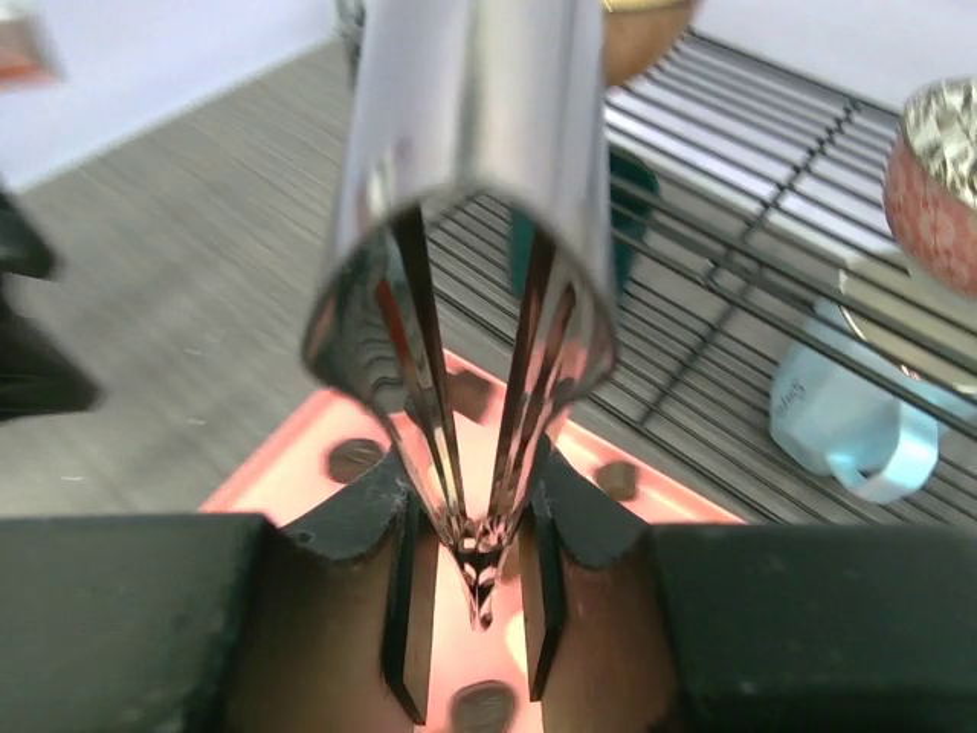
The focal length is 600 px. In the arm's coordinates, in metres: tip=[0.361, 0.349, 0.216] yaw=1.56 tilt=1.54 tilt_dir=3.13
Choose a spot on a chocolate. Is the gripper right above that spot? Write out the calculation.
Chocolate: pixel (354, 457)
Going straight down, the gripper lands at: (475, 633)
Error right in the image ~ -0.072 m
Error up in the image ~ 0.095 m
Image right, in the arm's axes = (cos(yaw), sin(yaw)) = (cos(1.56), sin(1.56)) = (0.011, 1.000)
Image up, in the arm's axes = (-sin(yaw), cos(yaw)) = (-1.000, 0.011)
Move = error right * image right + error up * image up = -0.072 * (0.011, 1.000) + 0.095 * (-1.000, 0.011) = (-0.096, -0.071) m
Target = tip + move = (0.361, 0.349) + (-0.096, -0.071) = (0.265, 0.278) m
Length of the move = sqrt((-0.096)**2 + (-0.071)**2) = 0.119 m
Lined up (within 0.02 m)? 0.119 >= 0.02, so no
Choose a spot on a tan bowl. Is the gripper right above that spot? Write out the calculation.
Tan bowl: pixel (643, 29)
Going straight down, the gripper lands at: (475, 633)
Error right in the image ~ 0.070 m
Error up in the image ~ 0.201 m
Image right, in the arm's axes = (cos(yaw), sin(yaw)) = (cos(1.56), sin(1.56)) = (0.011, 1.000)
Image up, in the arm's axes = (-sin(yaw), cos(yaw)) = (-1.000, 0.011)
Move = error right * image right + error up * image up = 0.070 * (0.011, 1.000) + 0.201 * (-1.000, 0.011) = (-0.200, 0.072) m
Target = tip + move = (0.361, 0.349) + (-0.200, 0.072) = (0.161, 0.421) m
Length of the move = sqrt((-0.200)**2 + 0.072**2) = 0.213 m
Lined up (within 0.02 m)? 0.213 >= 0.02, so no
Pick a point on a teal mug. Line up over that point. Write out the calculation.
Teal mug: pixel (632, 209)
Going straight down, the gripper lands at: (475, 633)
Error right in the image ~ 0.088 m
Error up in the image ~ 0.210 m
Image right, in the arm's axes = (cos(yaw), sin(yaw)) = (cos(1.56), sin(1.56)) = (0.011, 1.000)
Image up, in the arm's axes = (-sin(yaw), cos(yaw)) = (-1.000, 0.011)
Move = error right * image right + error up * image up = 0.088 * (0.011, 1.000) + 0.210 * (-1.000, 0.011) = (-0.209, 0.090) m
Target = tip + move = (0.361, 0.349) + (-0.209, 0.090) = (0.152, 0.439) m
Length of the move = sqrt((-0.209)**2 + 0.090**2) = 0.228 m
Already lined up (within 0.02 m)? 0.228 >= 0.02, so no
